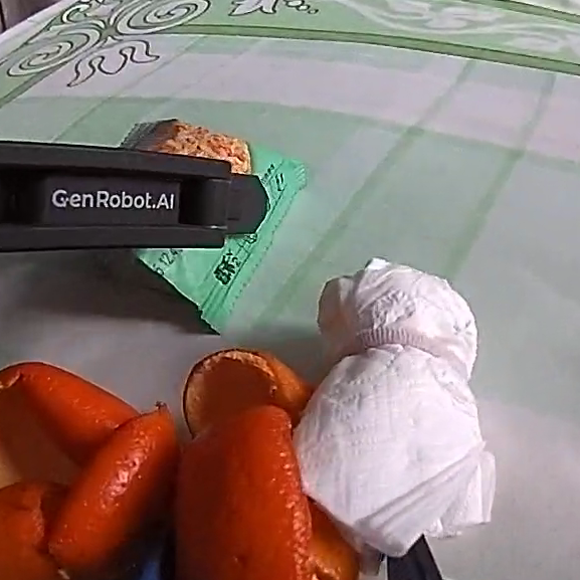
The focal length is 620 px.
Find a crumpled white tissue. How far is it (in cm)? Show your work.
Location: (401, 419)
Edge pixels: (300, 419), (474, 395)
Apparent size = √((474 - 300)² + (419 - 395)²) = 176 px
Physical size ≈ 3.3 cm
Depth = focal length × physical size / apparent size = 620 × 3.3 / 176 = 11.6 cm
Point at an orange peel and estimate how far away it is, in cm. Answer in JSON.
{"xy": [275, 550], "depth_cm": 9.8}
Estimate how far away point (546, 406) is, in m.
0.15
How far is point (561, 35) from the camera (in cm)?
29.7
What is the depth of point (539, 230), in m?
0.19
